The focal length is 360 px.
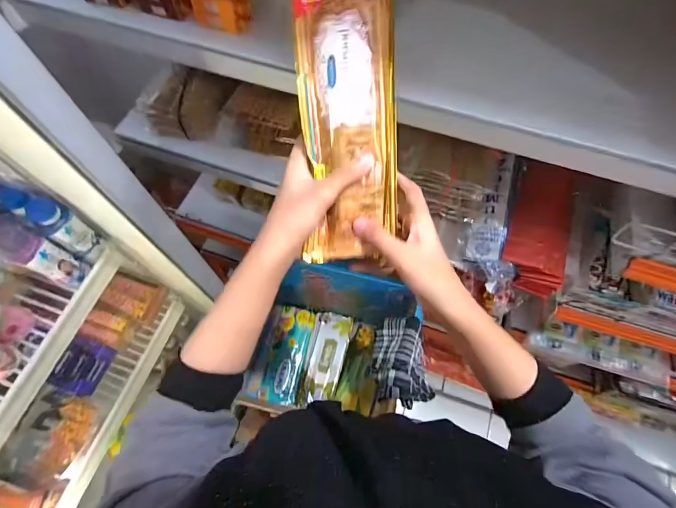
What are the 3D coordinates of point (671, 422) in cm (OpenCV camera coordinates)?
(109.4, 55.1, 118.4)

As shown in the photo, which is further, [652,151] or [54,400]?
[54,400]

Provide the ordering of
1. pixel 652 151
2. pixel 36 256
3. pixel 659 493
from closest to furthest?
1. pixel 659 493
2. pixel 652 151
3. pixel 36 256

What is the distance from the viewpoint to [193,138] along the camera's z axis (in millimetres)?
674

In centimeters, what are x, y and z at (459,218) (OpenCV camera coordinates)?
(19.3, -5.6, 57.2)

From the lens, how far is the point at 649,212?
1.663ft

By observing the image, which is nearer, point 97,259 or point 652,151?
point 652,151

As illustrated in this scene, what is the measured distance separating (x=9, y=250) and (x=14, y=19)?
0.313 m

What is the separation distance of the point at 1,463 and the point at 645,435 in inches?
68.38

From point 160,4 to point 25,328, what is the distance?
1.710ft

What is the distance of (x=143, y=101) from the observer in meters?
0.645

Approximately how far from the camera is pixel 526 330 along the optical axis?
0.833m

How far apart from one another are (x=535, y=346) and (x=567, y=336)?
7.2cm

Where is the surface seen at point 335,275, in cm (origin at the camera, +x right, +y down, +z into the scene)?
(-0.5, 4.8, 80.9)

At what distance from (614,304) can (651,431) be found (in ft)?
2.966

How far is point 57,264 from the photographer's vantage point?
0.554 metres

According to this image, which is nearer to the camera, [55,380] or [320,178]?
[320,178]

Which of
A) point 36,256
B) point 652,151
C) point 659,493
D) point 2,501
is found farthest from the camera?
point 2,501

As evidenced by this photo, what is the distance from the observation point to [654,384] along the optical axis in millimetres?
774

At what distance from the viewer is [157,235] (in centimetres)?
51.8

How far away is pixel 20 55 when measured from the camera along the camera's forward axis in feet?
0.947

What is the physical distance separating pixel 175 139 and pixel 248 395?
2.077 feet

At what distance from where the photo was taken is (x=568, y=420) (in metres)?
0.331
